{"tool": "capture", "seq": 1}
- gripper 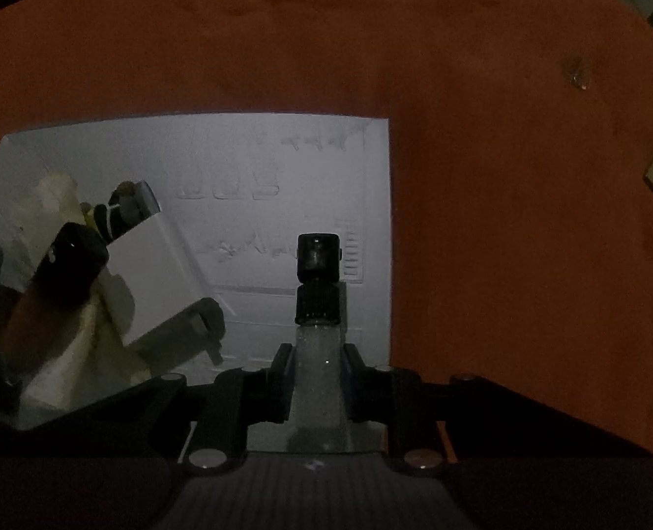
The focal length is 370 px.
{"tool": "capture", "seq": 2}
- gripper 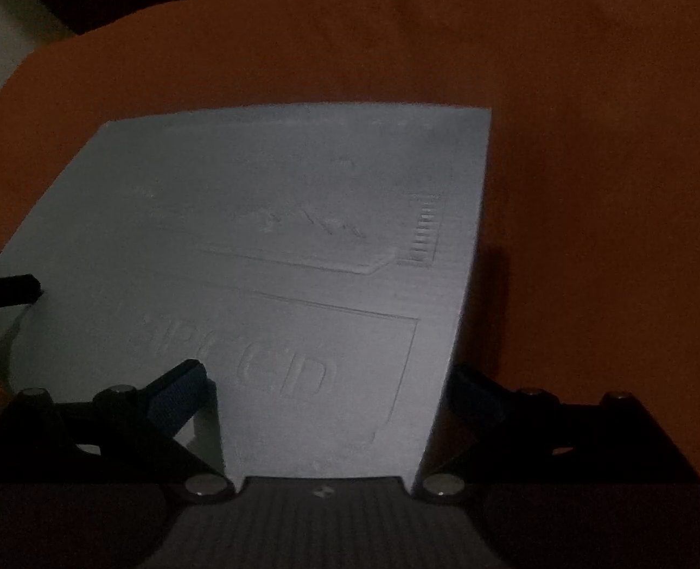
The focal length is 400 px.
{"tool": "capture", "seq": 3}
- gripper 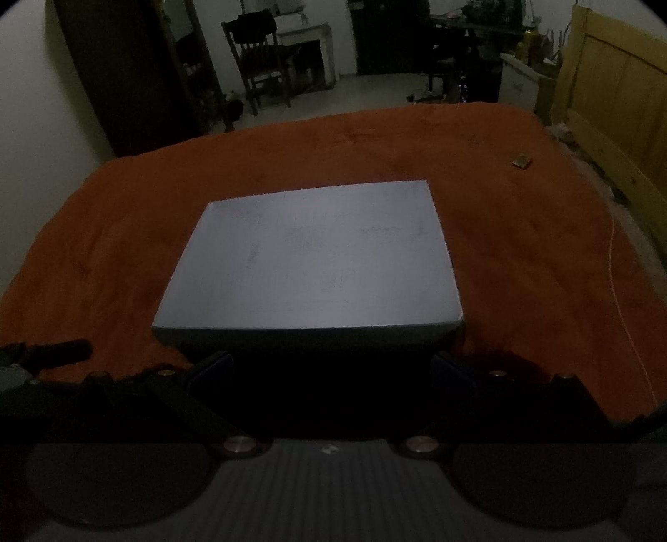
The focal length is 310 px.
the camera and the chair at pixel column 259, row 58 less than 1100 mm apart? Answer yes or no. no
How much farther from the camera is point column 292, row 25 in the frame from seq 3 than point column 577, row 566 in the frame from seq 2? 2335 mm
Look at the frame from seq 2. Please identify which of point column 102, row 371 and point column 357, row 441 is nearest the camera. point column 357, row 441
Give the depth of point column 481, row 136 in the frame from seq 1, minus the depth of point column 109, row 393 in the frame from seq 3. 197 mm
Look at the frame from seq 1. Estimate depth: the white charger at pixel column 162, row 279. 171 mm
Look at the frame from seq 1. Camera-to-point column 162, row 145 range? 227 mm
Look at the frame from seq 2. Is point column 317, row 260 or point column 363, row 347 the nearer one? point column 363, row 347
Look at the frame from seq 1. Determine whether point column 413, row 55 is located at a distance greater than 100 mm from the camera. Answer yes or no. yes
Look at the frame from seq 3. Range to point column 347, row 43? 2720 mm
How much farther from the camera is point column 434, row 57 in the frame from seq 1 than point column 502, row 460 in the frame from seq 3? 240 mm
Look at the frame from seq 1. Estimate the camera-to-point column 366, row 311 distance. 199 mm
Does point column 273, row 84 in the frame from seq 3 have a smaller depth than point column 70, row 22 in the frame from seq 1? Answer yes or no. no
